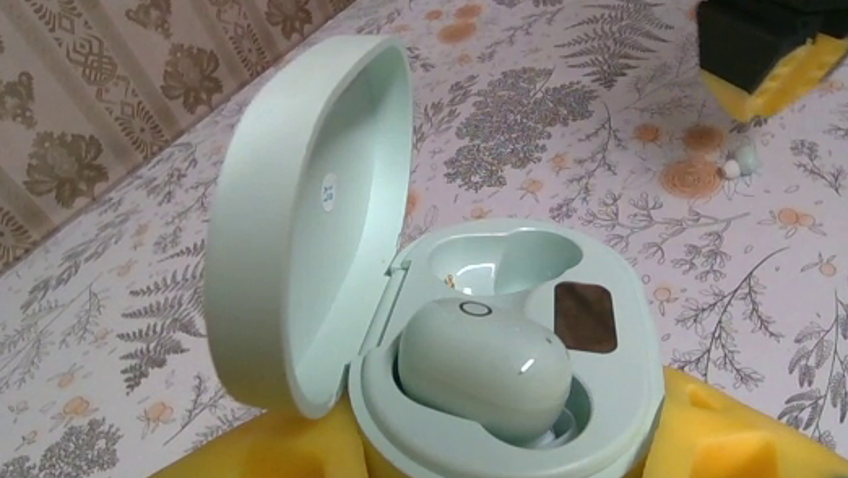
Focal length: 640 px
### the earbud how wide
0.5 in

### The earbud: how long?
0.8 in

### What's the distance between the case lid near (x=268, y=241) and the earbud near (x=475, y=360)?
1.1 in

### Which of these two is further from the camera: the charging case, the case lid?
the charging case

